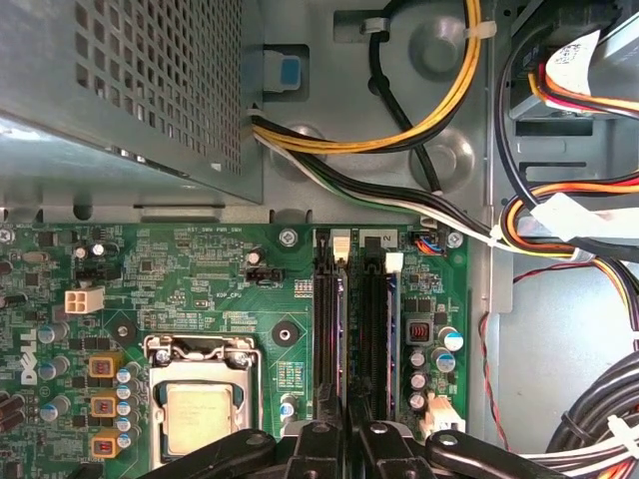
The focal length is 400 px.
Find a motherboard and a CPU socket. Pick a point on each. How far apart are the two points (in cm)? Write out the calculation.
Motherboard: at (156, 339), depth: about 17.6 cm
CPU socket: at (203, 378), depth: about 17.4 cm
Difference in the image plane: about 2.7 cm
Depth difference = 17.6 - 17.4 = 0.2 cm
Total distance = sqrt(difference in the image plane^2 + depth difference^2) = sqrt(2.7^2 + 0.2^2) = 2.7 cm
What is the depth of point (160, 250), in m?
0.180
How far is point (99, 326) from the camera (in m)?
0.181
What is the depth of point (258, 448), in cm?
9.3
